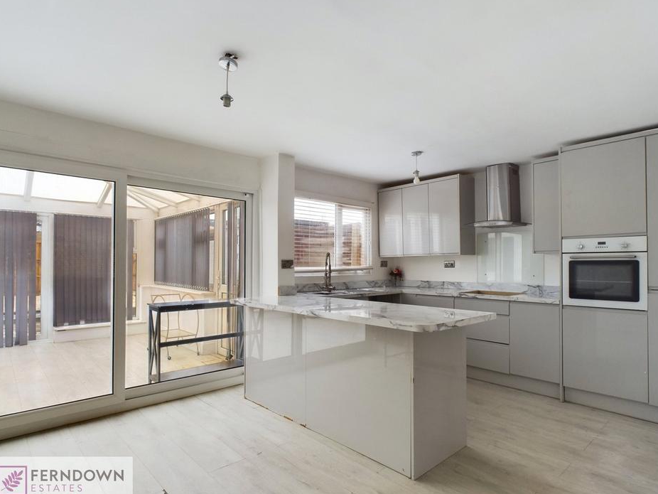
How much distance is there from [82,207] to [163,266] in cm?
86

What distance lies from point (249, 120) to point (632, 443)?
3848 mm

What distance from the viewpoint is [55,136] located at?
3022 millimetres

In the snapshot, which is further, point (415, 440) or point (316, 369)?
point (316, 369)

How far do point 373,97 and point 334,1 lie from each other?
1.04 metres

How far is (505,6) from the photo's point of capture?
5.63 ft

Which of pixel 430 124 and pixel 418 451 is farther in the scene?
pixel 430 124

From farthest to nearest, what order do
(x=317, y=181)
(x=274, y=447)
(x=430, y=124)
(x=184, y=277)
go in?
(x=317, y=181) → (x=184, y=277) → (x=430, y=124) → (x=274, y=447)

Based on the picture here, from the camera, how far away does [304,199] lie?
4.78m

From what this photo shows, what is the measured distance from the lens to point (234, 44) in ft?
6.76

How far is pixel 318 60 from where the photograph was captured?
7.27 ft

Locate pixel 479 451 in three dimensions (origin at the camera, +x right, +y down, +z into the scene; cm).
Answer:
(104, 140, 258)

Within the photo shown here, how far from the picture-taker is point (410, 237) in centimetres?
525

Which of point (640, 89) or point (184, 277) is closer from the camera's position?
point (640, 89)

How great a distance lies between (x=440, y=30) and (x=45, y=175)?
3.13 metres

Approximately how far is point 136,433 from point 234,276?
6.00 feet

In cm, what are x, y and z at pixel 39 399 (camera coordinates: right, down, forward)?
(-226, 119, 301)

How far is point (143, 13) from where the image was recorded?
1.82m

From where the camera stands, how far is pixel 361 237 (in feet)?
18.0

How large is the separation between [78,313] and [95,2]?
2.50m

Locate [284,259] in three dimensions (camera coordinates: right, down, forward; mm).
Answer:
(-486, 140, 4168)

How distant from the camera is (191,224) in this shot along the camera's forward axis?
4.00 meters

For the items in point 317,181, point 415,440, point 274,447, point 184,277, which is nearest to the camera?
point 415,440
